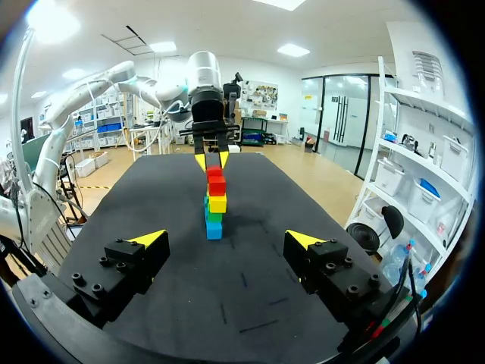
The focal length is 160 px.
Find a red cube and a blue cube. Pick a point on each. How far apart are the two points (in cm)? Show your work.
Red cube: pixel (216, 181), depth ≈ 29.7 cm
Blue cube: pixel (214, 227), depth ≈ 30.7 cm
Difference in the image plane ≈ 9.3 cm
Depth difference = 30.7 − 29.7 = 1.0 cm
Total distance = √(difference in the image plane² + depth difference²) = √(9.3² + 1.0²) = 9.4 cm
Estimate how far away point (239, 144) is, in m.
4.122
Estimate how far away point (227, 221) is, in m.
0.371
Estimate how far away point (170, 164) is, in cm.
67.3
